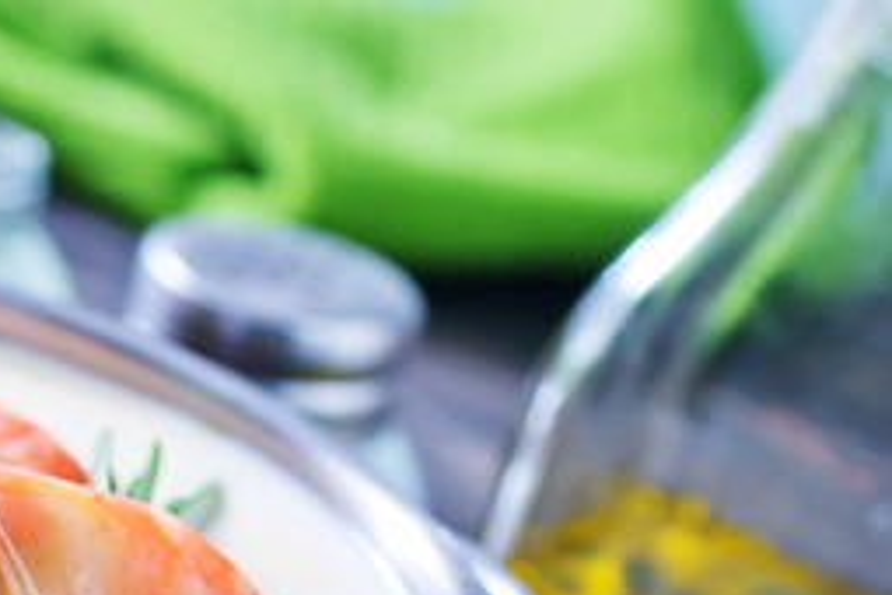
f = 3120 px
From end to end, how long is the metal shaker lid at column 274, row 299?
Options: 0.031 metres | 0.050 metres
0.050 metres
